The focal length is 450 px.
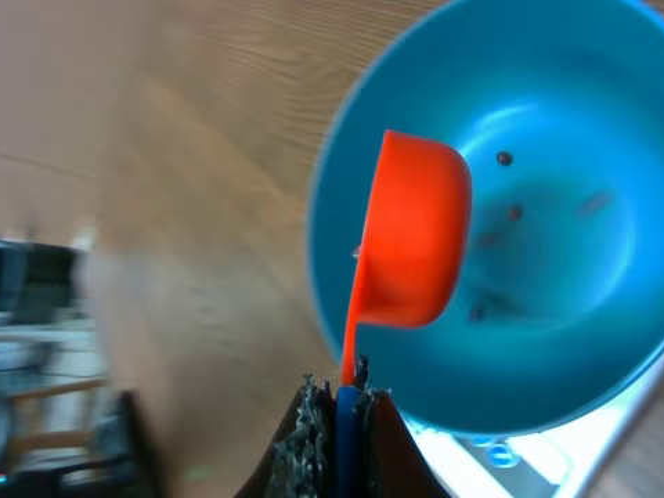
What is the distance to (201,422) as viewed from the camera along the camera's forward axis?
479mm

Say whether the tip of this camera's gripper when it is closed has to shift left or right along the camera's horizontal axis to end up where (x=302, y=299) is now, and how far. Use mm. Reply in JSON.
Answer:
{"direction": "left", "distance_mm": 30}

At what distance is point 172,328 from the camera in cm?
56.5

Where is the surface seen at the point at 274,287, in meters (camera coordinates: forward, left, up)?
(0.418, 0.052, -0.035)

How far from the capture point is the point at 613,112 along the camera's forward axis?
0.570 ft

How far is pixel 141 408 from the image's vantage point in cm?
59.7

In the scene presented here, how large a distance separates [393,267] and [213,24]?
24.21 inches

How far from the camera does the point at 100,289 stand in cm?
80.4

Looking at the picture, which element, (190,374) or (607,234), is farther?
(190,374)

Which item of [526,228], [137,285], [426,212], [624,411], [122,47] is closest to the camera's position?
[426,212]

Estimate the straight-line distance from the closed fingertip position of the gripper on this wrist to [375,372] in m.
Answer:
0.101

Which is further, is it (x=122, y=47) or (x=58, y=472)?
(x=122, y=47)

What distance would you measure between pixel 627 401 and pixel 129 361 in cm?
63.1

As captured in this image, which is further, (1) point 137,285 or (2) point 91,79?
(2) point 91,79

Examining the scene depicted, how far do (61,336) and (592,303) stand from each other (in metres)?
3.125

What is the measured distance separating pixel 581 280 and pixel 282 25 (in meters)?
0.416

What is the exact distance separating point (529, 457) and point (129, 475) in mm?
464

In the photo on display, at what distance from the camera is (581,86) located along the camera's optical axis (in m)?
0.180

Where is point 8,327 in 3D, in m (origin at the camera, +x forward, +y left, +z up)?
(2.628, 1.822, -0.442)

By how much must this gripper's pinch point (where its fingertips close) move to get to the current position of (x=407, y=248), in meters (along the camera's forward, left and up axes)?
(0.026, -0.015, 0.035)

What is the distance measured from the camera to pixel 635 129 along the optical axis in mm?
168

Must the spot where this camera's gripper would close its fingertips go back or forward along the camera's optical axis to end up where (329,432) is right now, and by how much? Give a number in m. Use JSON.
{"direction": "back", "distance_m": 0.020}

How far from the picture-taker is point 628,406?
0.592 ft

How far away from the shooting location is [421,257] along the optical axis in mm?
122

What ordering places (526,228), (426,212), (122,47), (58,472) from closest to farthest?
1. (426,212)
2. (526,228)
3. (58,472)
4. (122,47)

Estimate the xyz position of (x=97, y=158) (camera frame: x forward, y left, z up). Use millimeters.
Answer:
(861, 437, 170)

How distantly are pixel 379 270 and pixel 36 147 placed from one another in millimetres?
881
